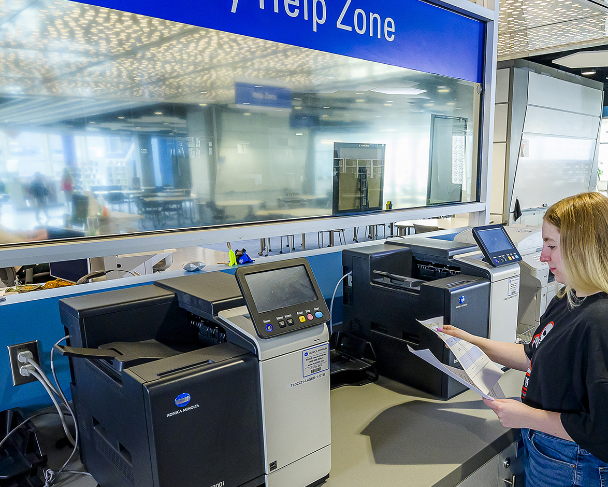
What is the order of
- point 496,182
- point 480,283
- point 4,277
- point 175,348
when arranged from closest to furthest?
point 175,348 < point 480,283 < point 4,277 < point 496,182

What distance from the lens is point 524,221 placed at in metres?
7.19

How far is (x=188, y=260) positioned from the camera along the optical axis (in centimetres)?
302

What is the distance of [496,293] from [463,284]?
0.21m

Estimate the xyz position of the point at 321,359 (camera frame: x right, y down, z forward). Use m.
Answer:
(0.04, 0.26, 1.07)

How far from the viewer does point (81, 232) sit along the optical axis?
1.42 metres

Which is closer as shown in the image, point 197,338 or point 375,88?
point 197,338

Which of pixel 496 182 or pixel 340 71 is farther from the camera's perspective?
pixel 496 182

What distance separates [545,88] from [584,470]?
7.48 meters

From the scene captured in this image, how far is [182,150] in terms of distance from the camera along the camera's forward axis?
62.5 inches

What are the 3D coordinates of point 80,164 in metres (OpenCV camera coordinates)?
(-0.64, -0.23, 1.40)

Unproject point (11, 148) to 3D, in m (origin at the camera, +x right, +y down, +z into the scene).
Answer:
(-0.77, -0.25, 1.29)

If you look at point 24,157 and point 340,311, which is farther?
point 340,311

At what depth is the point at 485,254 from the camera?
1.64m

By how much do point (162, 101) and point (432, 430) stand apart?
1.32 metres

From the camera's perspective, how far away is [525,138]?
22.8 ft

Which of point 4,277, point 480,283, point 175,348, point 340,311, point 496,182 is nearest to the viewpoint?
point 175,348

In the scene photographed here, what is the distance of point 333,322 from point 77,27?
1.35 metres

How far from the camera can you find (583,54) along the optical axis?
5.59 m

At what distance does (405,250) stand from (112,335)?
108cm

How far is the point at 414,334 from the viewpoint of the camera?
5.16 ft

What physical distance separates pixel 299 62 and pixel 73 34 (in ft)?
2.62

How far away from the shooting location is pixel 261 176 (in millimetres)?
1797
